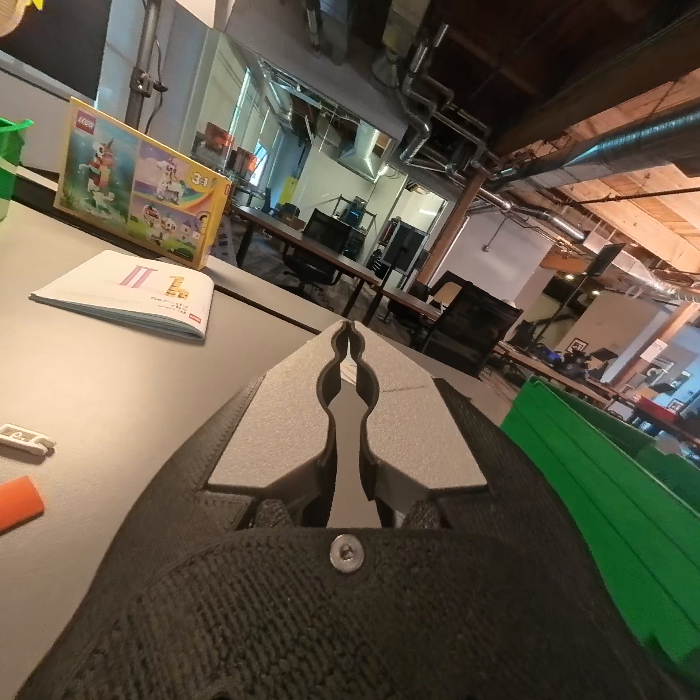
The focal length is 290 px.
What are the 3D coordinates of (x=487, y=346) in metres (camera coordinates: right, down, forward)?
(0.984, -0.022, 2.094)

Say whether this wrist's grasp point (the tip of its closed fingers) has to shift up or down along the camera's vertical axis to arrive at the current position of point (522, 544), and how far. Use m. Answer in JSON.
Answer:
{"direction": "down", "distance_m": 0.050}

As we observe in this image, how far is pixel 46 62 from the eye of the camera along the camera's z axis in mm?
1347

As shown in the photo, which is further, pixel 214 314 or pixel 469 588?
pixel 214 314

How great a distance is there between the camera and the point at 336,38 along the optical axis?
11.243 feet

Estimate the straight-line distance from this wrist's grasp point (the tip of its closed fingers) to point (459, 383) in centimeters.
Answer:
50.9

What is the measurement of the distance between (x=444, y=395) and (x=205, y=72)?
5839mm

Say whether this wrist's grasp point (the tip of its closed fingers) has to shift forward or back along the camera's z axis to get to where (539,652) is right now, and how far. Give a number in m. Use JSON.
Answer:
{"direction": "back", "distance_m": 0.113}

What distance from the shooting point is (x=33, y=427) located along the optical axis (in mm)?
148

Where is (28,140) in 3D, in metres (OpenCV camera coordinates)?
(-2.992, -1.951, 2.731)

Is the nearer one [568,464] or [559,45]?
[568,464]

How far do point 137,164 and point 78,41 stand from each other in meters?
1.930

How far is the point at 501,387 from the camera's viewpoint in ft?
14.958

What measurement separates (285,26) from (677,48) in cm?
417.0

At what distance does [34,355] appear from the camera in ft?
0.607

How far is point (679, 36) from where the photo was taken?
1.965 metres

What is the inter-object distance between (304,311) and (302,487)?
0.486 m

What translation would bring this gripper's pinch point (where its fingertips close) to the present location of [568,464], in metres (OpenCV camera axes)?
(0.220, 0.129, 0.142)

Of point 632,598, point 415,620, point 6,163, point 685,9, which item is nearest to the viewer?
point 415,620

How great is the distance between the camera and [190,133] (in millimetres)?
4321

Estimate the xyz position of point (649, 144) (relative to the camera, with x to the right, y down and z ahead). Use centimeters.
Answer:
(243.1, -166.5, 238.4)

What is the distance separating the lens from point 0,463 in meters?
0.129

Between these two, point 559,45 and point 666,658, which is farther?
point 559,45

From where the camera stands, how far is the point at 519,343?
4.650 m

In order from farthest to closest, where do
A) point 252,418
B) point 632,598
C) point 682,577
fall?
point 632,598
point 682,577
point 252,418

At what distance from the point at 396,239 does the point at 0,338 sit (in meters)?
2.103

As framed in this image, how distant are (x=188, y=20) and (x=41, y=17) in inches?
143.79
